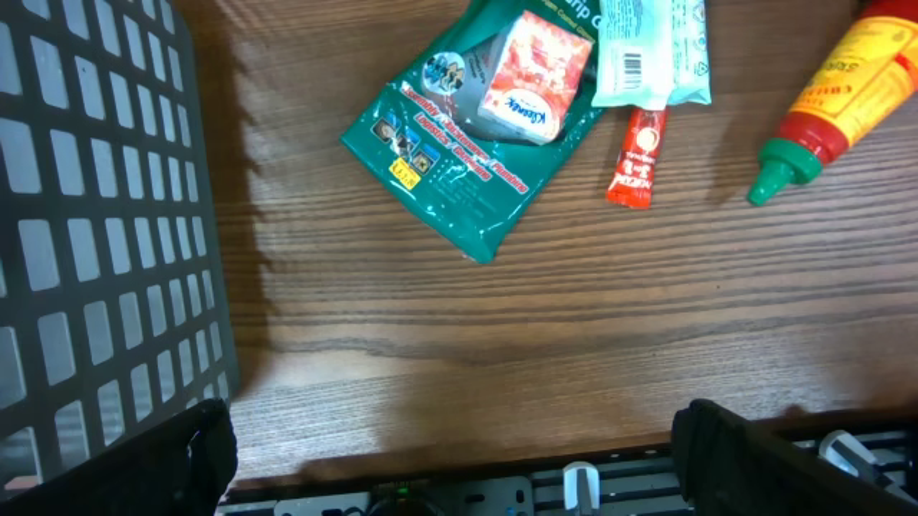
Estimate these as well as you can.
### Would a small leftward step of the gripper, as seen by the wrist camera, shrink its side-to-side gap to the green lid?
no

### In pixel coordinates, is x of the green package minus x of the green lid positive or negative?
negative

